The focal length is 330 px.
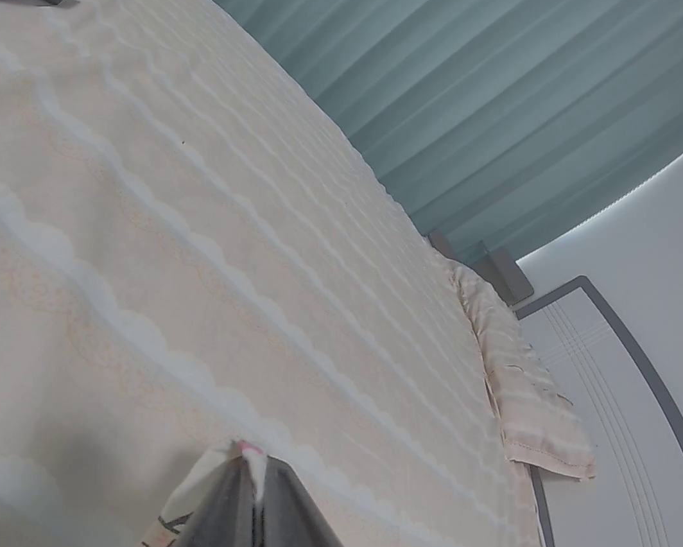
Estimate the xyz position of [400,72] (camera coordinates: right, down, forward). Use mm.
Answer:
(241, -714, 1119)

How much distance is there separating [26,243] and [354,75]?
1.260m

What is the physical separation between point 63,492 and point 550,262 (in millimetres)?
1674

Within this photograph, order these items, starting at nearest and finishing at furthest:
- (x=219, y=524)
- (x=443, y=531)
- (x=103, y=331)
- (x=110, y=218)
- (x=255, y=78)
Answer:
(x=219, y=524), (x=103, y=331), (x=110, y=218), (x=443, y=531), (x=255, y=78)

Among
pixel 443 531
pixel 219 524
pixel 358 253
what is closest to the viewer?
pixel 219 524

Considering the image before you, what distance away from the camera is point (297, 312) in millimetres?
238

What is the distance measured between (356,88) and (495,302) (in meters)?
0.868

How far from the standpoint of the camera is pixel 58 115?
5.23 inches

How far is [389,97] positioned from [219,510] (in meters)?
1.326

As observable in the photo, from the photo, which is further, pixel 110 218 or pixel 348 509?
pixel 348 509

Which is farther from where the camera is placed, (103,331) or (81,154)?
(81,154)

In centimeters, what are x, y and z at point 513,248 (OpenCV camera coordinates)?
(82.5, -12.2, 156.2)

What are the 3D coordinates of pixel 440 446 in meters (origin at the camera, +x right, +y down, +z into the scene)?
(0.115, 0.184, 0.341)

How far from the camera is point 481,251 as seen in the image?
1575mm

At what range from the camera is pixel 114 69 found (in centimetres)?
20.0

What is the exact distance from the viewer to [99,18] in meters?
0.221

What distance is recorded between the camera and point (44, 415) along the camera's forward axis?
0.072 metres

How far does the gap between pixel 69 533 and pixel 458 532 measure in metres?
0.347

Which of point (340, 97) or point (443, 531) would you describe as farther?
point (340, 97)

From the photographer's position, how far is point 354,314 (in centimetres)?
32.0

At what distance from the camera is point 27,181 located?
0.336 ft

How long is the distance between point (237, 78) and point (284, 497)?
1.762ft

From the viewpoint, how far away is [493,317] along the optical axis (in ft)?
3.037
